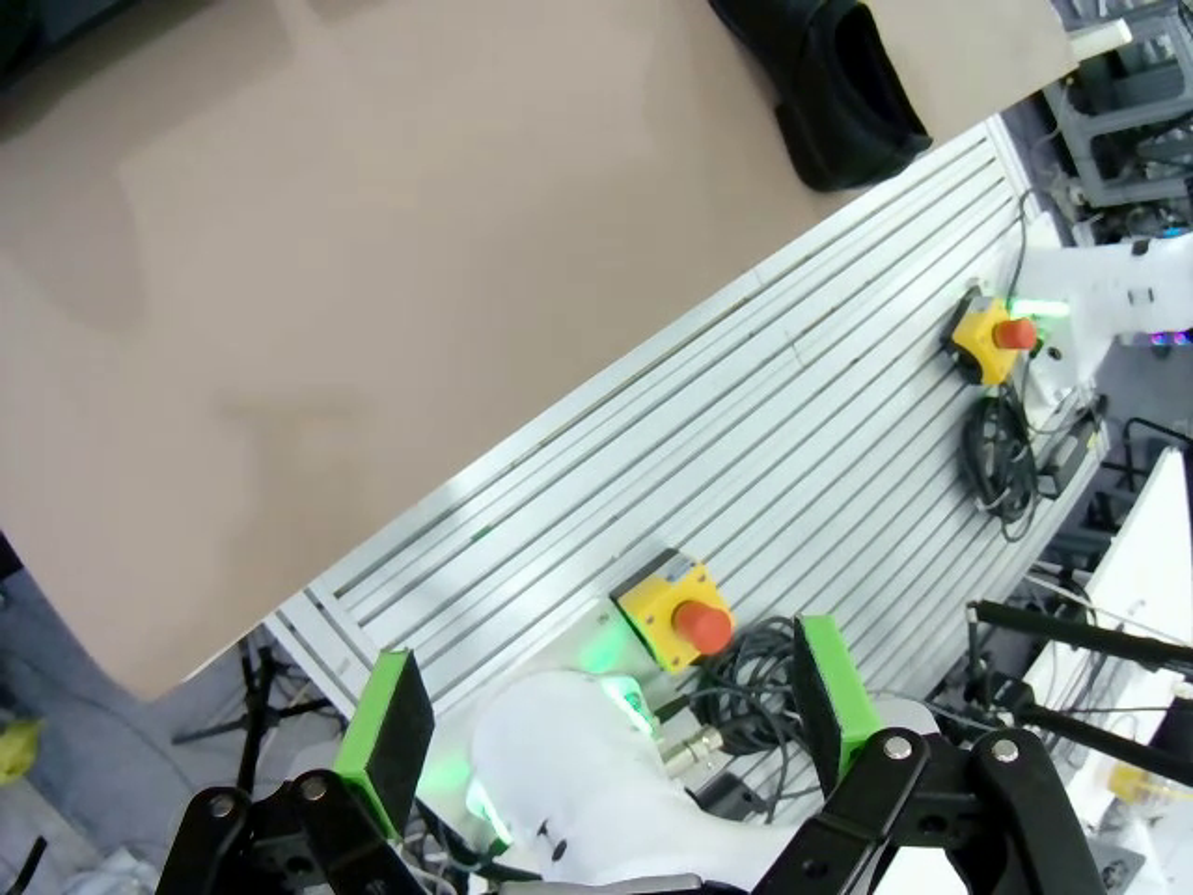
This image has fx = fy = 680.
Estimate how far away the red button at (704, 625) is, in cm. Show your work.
True size ~ 4.9 cm
Opposite edges: (681, 606), (727, 644)
Apparent size = sqrt((727 - 681)**2 + (644 - 606)**2) = 60 px
Distance from the camera = focal length * true size / apparent size = 680 * 4.9 / 60 = 55.5 cm
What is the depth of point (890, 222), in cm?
67.9
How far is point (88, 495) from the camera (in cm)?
30.6
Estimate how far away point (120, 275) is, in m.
0.301
